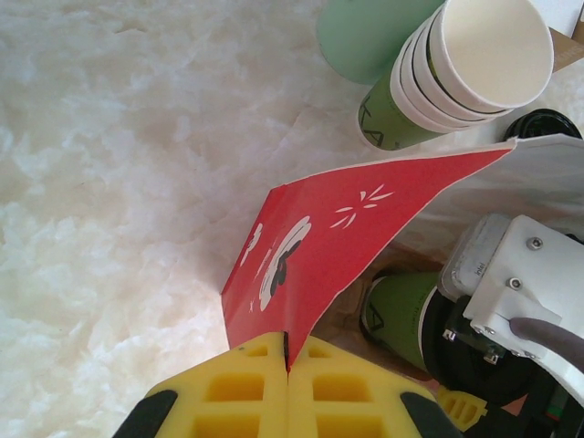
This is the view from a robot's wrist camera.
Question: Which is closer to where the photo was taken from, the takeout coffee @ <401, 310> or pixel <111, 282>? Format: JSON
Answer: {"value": "takeout coffee @ <401, 310>"}

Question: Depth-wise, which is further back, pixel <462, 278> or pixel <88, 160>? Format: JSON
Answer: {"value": "pixel <88, 160>"}

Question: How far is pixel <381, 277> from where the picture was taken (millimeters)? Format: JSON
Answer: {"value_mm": 313}

